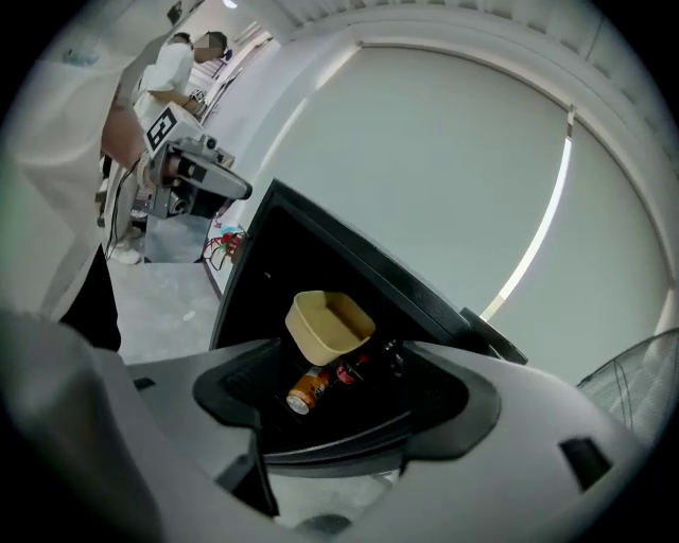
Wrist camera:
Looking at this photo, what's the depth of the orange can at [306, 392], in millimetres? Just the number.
288
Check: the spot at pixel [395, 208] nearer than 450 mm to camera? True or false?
false
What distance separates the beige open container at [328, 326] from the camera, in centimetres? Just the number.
28.7
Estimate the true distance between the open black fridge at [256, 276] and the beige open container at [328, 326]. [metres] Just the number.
0.175
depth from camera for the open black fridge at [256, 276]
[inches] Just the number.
12.0
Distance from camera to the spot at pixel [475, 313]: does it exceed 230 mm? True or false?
true
